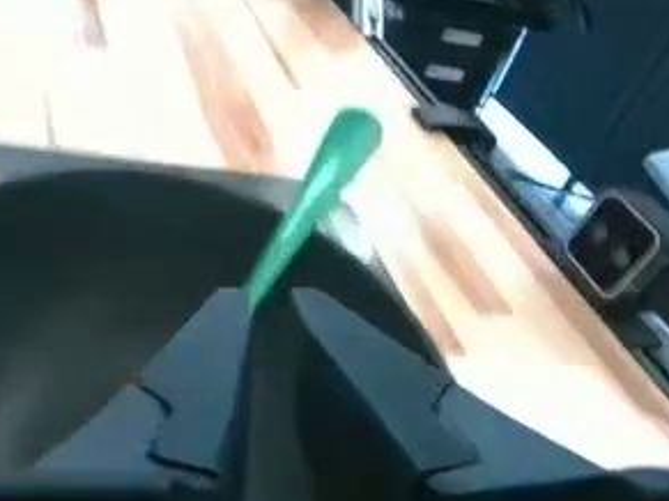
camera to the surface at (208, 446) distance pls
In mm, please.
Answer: 63 millimeters
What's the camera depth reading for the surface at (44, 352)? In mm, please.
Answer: 239 millimeters
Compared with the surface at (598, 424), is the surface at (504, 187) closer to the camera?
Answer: no
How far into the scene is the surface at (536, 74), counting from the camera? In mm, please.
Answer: 2686 millimeters
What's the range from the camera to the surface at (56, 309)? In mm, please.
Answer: 242 millimeters
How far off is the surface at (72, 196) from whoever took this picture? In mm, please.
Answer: 232 millimeters
